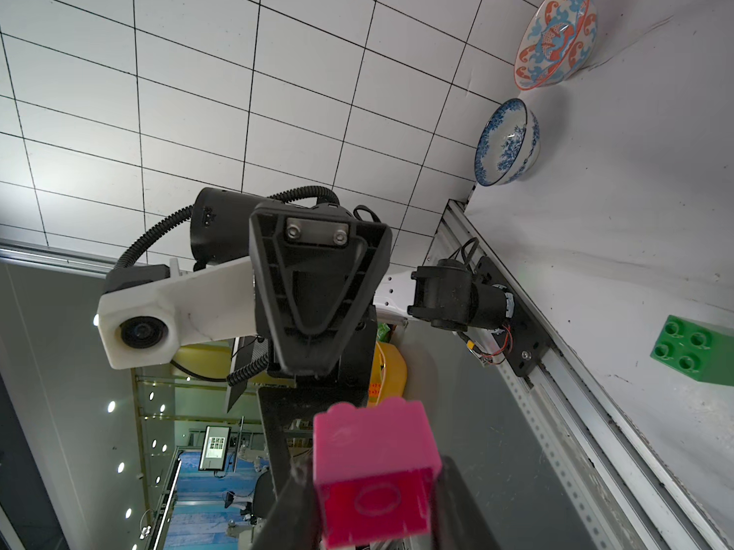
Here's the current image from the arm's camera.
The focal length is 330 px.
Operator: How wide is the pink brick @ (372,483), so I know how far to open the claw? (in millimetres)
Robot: About 30 millimetres.
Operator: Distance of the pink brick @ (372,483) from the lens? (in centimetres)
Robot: About 7.6 centimetres.
